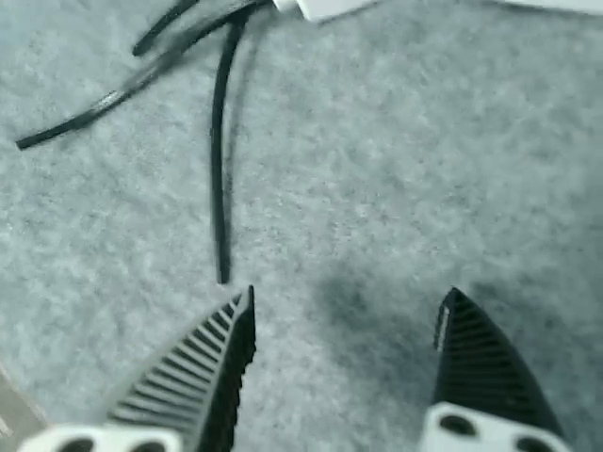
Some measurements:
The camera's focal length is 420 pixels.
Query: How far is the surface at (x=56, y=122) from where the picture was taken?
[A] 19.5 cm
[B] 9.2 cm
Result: A
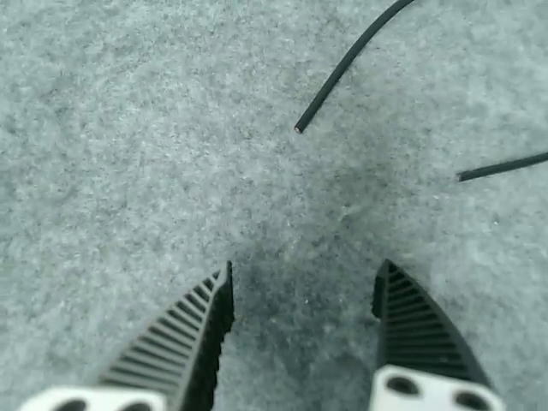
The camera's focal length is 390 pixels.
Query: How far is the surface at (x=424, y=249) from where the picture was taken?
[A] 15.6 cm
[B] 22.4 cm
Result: A
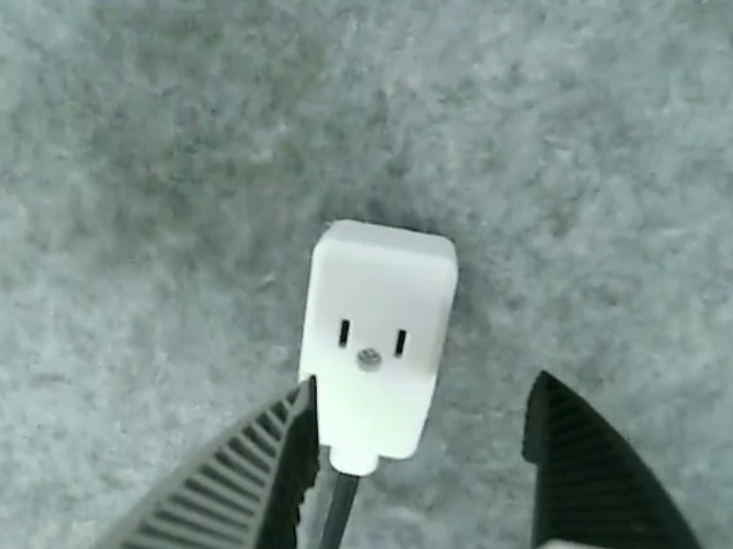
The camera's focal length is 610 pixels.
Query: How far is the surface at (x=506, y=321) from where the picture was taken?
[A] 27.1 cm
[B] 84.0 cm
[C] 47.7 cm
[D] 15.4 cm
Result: D
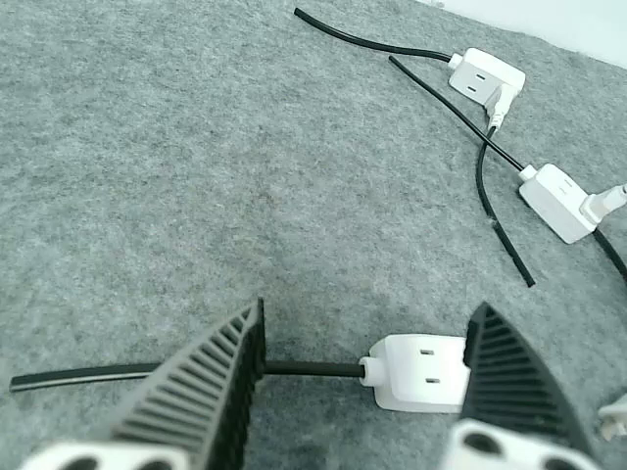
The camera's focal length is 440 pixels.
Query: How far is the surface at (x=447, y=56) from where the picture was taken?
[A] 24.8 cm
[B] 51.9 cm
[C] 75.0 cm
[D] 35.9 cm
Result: D
